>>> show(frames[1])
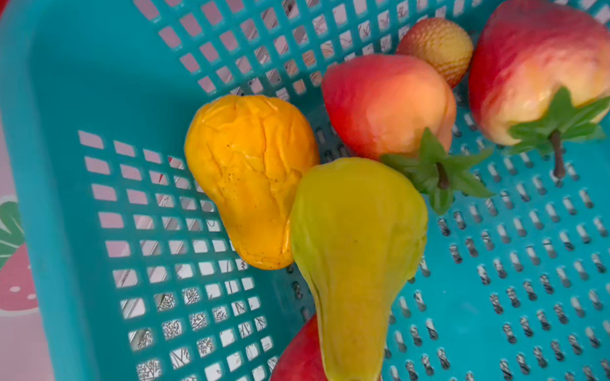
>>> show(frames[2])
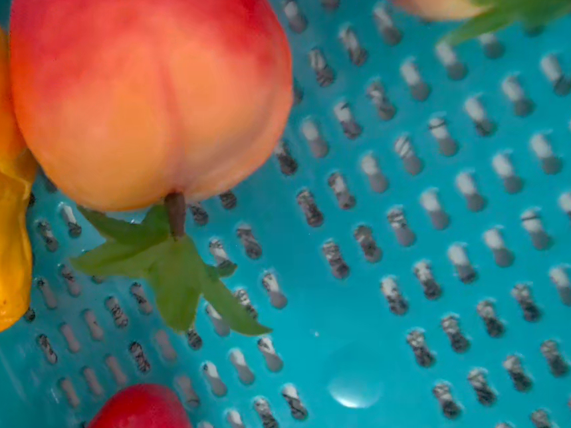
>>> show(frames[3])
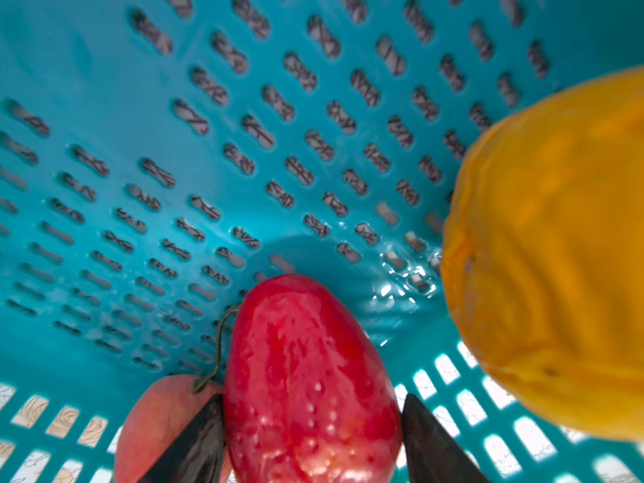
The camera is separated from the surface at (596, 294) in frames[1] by 15 centimetres.
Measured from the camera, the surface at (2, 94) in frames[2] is 9 centimetres away.
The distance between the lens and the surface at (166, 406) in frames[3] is 10 centimetres.
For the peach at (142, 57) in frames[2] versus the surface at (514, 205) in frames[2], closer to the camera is the peach at (142, 57) in frames[2].
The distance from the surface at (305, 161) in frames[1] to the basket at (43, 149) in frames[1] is 10 centimetres.
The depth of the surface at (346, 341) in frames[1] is 11 centimetres.
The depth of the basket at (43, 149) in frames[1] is 12 centimetres.
